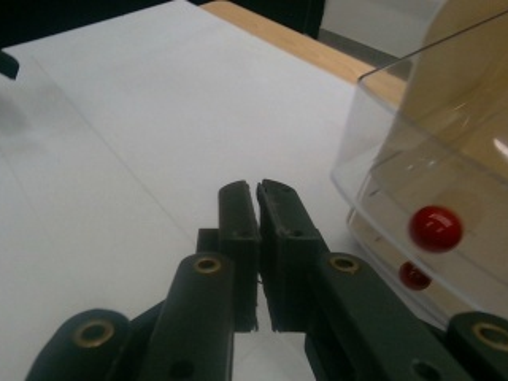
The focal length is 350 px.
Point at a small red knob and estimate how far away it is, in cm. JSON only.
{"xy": [435, 226], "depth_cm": 11.9}
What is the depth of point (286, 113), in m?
0.404
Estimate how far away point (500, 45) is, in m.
0.220
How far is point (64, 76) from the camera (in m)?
0.455
